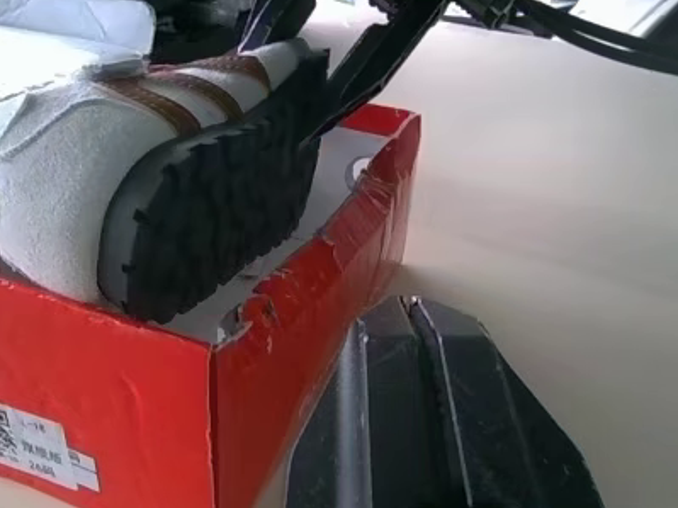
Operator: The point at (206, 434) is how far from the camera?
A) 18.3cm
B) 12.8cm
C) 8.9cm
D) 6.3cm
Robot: B
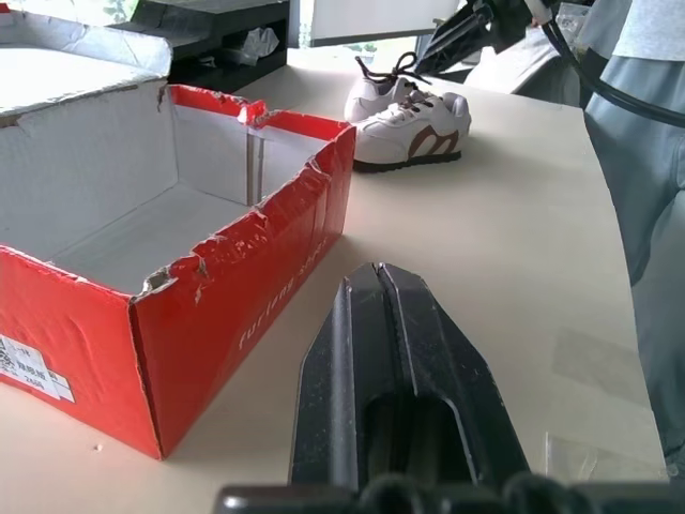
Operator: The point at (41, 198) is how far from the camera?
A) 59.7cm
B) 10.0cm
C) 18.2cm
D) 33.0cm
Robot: C
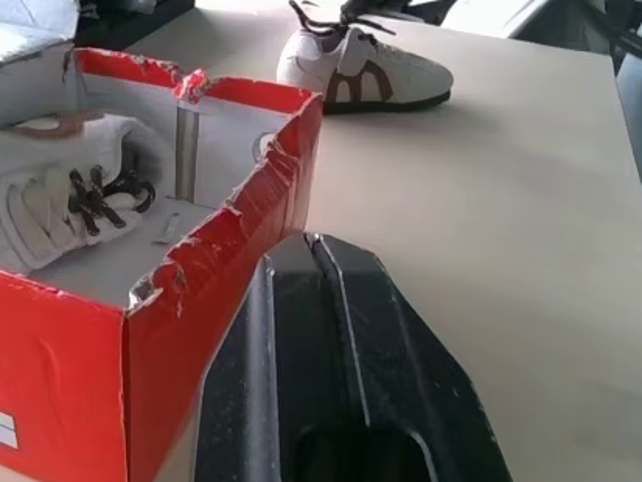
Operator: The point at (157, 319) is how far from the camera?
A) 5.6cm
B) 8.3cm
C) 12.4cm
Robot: C
